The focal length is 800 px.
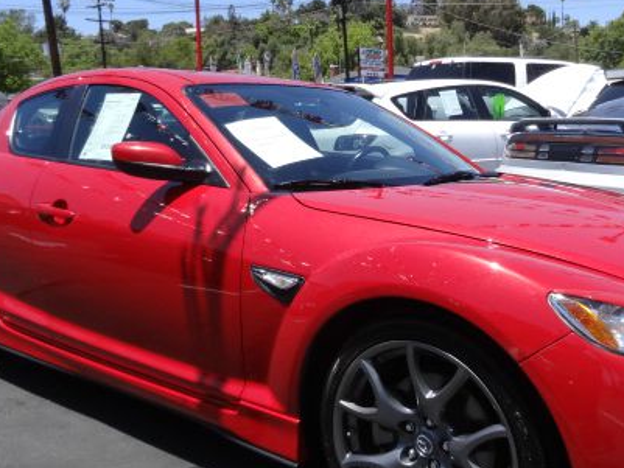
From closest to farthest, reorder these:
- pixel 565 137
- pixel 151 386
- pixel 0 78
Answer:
pixel 151 386, pixel 565 137, pixel 0 78

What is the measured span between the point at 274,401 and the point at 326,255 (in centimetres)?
51

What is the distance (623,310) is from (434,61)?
13298 mm

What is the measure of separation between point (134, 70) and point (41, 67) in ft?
261

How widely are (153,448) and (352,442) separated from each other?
1074 millimetres

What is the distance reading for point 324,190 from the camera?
9.10 feet

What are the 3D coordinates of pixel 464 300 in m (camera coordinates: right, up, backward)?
(0.39, -0.17, -2.03)

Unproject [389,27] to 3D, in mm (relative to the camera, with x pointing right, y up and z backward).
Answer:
(1755, 4673, -17968)

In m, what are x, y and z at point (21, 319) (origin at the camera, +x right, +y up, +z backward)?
(-1.26, -0.37, -3.61)

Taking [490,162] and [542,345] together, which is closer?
[542,345]

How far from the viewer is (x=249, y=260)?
2596 mm

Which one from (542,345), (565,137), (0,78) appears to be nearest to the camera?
(542,345)

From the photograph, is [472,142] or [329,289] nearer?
[329,289]

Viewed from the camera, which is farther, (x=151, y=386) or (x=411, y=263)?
(x=151, y=386)

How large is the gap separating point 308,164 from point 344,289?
81 centimetres

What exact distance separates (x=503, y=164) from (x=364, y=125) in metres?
3.72

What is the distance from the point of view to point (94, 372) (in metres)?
3.23

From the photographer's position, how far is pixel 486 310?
6.54ft

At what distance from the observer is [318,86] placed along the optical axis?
3.79 meters

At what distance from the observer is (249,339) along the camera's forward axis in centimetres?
260

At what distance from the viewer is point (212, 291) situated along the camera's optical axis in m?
2.69

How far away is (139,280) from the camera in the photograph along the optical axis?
116 inches

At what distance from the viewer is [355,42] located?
3132 inches
